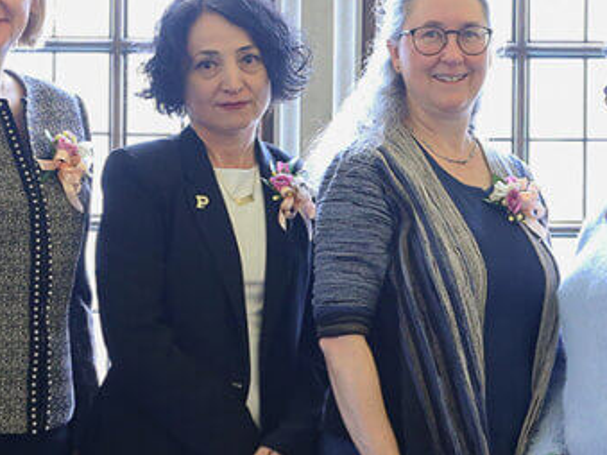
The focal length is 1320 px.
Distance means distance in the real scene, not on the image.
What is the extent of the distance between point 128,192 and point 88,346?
15.4 inches

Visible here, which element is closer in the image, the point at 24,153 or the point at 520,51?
the point at 24,153

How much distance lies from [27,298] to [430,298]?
677 millimetres

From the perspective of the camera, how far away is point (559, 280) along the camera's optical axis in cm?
219

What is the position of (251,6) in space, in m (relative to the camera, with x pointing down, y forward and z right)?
(-0.38, 2.31, -0.09)

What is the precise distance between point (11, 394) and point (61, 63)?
6.31 feet

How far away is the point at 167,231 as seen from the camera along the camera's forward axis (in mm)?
2200

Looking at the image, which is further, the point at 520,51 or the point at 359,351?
the point at 520,51

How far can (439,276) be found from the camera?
207 centimetres

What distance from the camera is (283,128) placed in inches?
148

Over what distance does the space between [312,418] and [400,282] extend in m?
0.30

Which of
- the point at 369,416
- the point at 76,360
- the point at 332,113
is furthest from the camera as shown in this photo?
the point at 332,113

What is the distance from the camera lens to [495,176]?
224 cm

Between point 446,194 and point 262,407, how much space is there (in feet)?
1.52

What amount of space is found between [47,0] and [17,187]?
1.33ft

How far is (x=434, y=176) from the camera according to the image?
2151 mm

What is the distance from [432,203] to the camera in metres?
2.11

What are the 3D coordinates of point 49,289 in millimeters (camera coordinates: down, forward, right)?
(103, 2276, -419)

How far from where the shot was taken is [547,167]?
150 inches

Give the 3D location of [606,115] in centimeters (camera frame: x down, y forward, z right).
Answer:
(-32, 376, 88)

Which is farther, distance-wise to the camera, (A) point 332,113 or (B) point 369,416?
(A) point 332,113

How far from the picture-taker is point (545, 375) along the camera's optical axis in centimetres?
212

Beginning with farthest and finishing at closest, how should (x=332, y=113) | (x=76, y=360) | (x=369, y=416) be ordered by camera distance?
(x=332, y=113) > (x=76, y=360) > (x=369, y=416)
